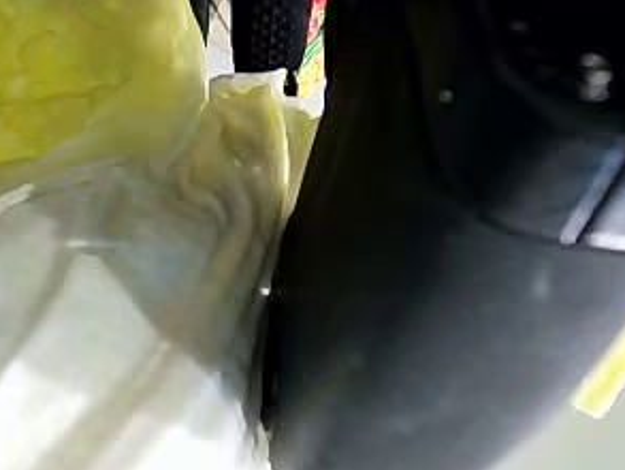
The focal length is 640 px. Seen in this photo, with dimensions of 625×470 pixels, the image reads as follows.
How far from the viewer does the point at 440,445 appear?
7.3cm

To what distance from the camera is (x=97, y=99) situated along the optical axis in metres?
0.087

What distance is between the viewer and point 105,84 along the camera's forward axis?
8.7 cm

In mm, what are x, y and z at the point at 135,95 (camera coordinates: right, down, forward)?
(-25, -19, 87)

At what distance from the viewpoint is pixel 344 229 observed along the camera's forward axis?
2.41 inches

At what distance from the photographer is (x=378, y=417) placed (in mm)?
72

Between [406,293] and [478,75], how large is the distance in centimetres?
2.1

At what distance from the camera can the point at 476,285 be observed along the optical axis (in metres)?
0.056

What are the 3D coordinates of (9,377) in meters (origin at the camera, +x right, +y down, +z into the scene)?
(-0.033, 0.016, 0.070)

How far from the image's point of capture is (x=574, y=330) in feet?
0.192

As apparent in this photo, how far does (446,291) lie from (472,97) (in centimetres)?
1.8

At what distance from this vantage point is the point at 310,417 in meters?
0.076

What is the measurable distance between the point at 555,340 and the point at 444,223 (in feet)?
0.051

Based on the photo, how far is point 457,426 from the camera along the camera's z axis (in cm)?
7.0

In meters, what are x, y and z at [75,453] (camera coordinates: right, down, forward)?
(-0.027, 0.024, 0.073)
